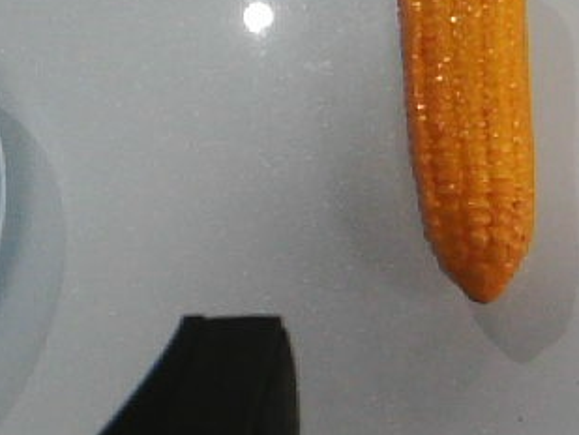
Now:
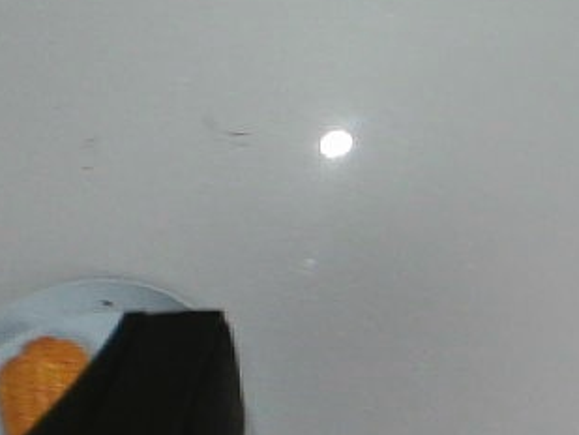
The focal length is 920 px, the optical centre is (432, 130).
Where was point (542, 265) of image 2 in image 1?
out of view
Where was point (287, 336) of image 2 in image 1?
[30, 16]
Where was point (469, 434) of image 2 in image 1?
[299, 51]
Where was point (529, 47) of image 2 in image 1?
out of view
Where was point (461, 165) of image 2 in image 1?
out of view
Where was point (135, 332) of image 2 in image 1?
on the gripper
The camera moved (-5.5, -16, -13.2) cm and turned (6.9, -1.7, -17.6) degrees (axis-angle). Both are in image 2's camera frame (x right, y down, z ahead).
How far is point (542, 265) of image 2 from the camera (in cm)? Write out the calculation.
Match in image 1: out of view, so can't triangulate
Depth: about 53.1 cm
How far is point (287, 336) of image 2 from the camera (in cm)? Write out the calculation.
Match in image 1: (30, 16)
Lens distortion: small
Without the rotation = (30, 16) rotated by (-6.9, 1.7, 17.6) degrees = (102, 18)
Parallax in y = 18 - 336 = -318 px
Pixels from centre = 18 - 130 = -112 px
Depth = (focal length * move down - pixels from centre * move ahead) / parallax = (920 * (-16) - (-112) * (-13.2)) / (-318) = (-14720 - 1478.4) / (-318) = -16198.4 / (-318) = 50.9 cm
